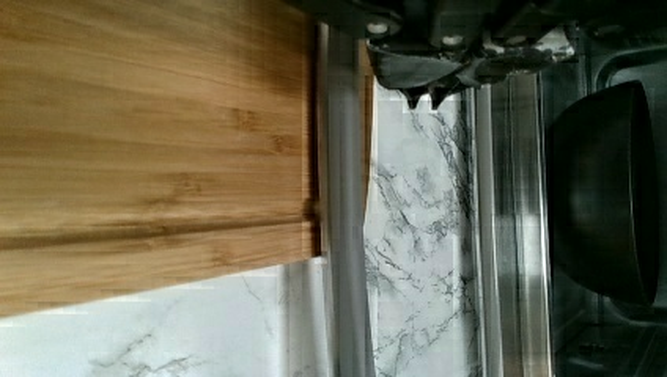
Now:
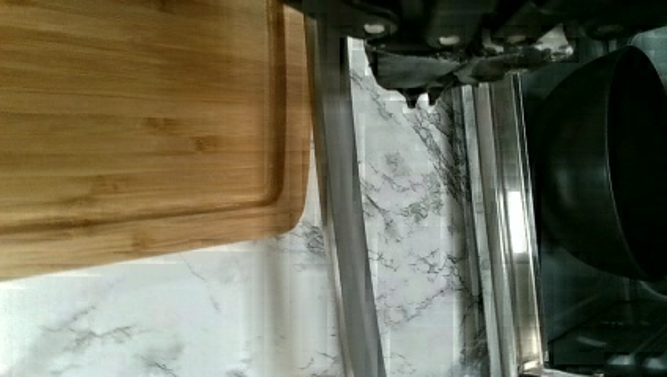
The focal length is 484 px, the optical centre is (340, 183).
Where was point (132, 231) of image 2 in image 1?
[213, 243]
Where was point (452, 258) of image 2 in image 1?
[464, 278]
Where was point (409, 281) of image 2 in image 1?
[431, 303]
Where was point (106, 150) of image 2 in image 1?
[191, 142]
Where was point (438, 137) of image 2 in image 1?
[456, 154]
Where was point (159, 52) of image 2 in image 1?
[247, 33]
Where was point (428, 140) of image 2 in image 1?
[449, 156]
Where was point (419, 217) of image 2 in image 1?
[440, 235]
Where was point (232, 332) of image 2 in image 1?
[283, 361]
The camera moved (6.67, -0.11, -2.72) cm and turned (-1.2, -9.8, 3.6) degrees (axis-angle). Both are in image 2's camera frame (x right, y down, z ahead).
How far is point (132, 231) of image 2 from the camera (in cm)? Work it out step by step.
Match in image 1: (213, 243)
Lens distortion: small
Corrected for the turn = (213, 243) rotated by (1.2, 9.8, -3.6) degrees = (302, 236)
Parallax in x = 302 - 132 = 170 px
Pixels from centre = 302 - 340 = -38 px
Depth = (focal length * move right - pixels from centre * move ahead) / parallax = (484 * 6.67 - (-38) * (-2.72)) / 170 = (3228.28 - 103.36) / 170 = 3124.92 / 170 = 18.4 cm
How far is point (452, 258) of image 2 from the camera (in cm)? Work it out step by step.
Match in image 1: (464, 278)
Lens distortion: small
Corrected for the turn = (464, 278) rotated by (1.2, 9.8, -3.6) degrees = (562, 262)
Parallax in x = 562 - 452 = 110 px
Pixels from centre = 562 - 340 = 222 px
Depth = (focal length * move right - pixels from centre * move ahead) / parallax = (484 * 6.67 - 222 * (-2.72)) / 110 = (3228.28 - (-603.84)) / 110 = 3832.12 / 110 = 34.8 cm
